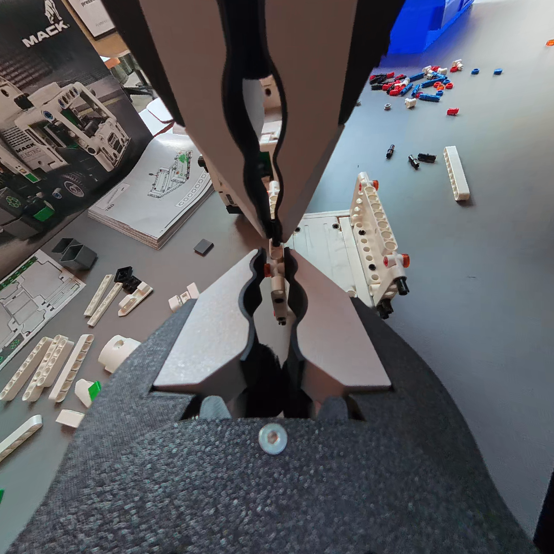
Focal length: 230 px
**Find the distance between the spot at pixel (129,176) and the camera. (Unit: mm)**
365

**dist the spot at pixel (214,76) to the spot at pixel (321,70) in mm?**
35

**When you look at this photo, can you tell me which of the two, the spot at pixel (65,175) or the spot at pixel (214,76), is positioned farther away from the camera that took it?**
spot at pixel (65,175)

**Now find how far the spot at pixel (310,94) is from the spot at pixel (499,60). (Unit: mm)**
404

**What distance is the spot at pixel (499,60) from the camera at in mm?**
291

